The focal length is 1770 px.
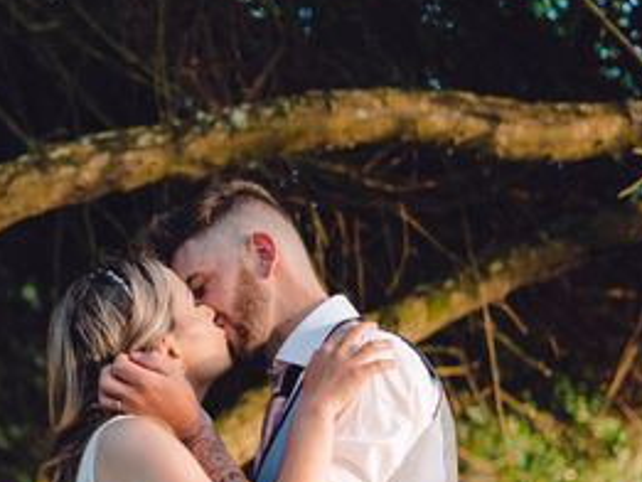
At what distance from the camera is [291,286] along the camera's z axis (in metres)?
3.56

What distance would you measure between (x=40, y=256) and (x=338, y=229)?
4.29ft

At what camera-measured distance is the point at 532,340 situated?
5781 millimetres

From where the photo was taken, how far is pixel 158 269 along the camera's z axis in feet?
10.8

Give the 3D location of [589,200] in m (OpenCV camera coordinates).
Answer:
(0.78, -0.12, 5.29)

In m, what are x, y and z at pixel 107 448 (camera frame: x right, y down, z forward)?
(-0.36, 0.36, 3.00)

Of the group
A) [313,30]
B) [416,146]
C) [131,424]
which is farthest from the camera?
[313,30]

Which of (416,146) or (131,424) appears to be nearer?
(131,424)

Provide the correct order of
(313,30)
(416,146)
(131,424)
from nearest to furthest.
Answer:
(131,424), (416,146), (313,30)

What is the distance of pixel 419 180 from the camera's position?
517cm

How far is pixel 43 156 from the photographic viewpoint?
3686mm

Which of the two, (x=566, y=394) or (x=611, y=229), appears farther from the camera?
(x=566, y=394)

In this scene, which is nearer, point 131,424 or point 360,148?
point 131,424

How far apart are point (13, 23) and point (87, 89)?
0.32 meters

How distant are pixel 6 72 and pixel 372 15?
1.22 meters

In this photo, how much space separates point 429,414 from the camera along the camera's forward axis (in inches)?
122

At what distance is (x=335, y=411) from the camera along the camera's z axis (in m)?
2.91

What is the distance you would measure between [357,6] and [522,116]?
1222 mm

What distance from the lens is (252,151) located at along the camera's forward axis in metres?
3.94

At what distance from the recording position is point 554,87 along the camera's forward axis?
5.46 meters

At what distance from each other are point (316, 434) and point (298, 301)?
2.37 ft

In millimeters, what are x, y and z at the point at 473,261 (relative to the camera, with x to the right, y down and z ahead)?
(407, 57, 4818)

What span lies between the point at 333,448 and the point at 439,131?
1399 millimetres
